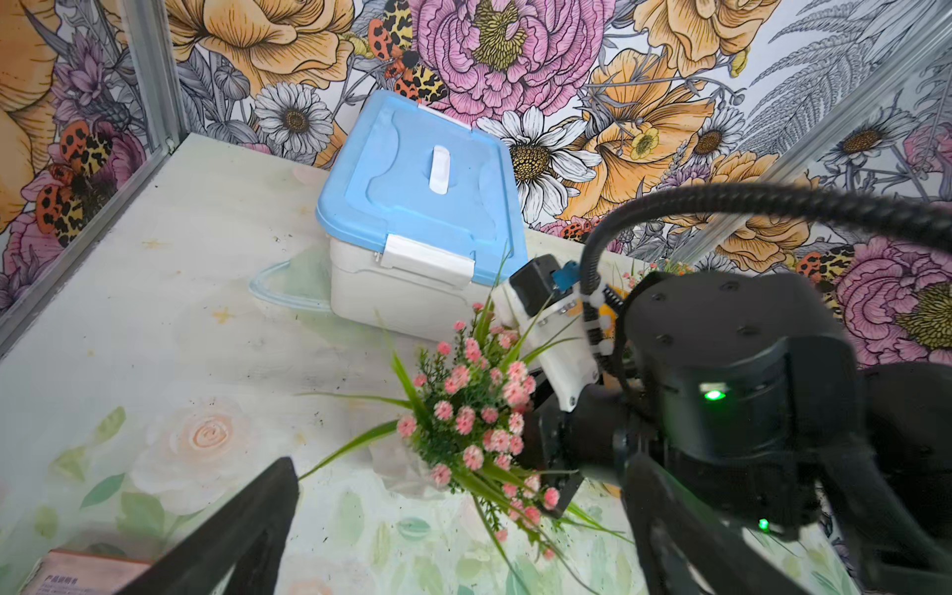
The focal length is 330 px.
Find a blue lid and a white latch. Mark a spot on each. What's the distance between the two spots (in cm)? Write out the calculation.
Blue lid: at (378, 199), depth: about 35.8 cm
White latch: at (414, 257), depth: about 32.9 cm
Gap across the image: about 7.4 cm
Depth gap = 35.8 - 32.9 = 2.9 cm
Straight-line distance = sqrt(gap across the image^2 + depth gap^2) = sqrt(7.4^2 + 2.9^2) = 7.9 cm
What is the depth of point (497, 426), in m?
0.21
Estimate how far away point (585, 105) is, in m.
0.64
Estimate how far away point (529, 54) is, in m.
0.57
